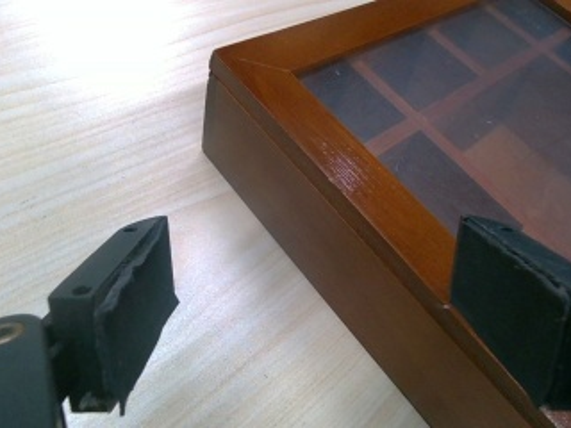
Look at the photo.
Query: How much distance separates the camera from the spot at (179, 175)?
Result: 18.7 cm
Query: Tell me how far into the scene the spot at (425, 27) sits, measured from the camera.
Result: 22.9 cm
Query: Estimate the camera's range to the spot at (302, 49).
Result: 17.3 cm
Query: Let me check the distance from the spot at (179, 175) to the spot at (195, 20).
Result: 12.6 cm
